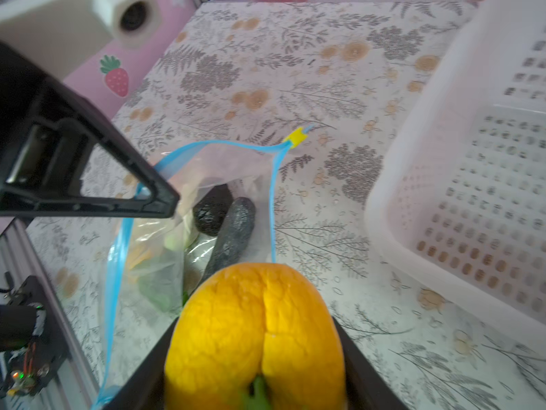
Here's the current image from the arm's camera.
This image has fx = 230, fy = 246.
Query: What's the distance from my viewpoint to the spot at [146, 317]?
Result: 316 mm
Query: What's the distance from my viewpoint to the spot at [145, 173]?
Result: 124 mm
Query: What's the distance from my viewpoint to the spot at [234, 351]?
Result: 62 mm
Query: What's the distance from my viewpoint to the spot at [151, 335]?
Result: 305 mm
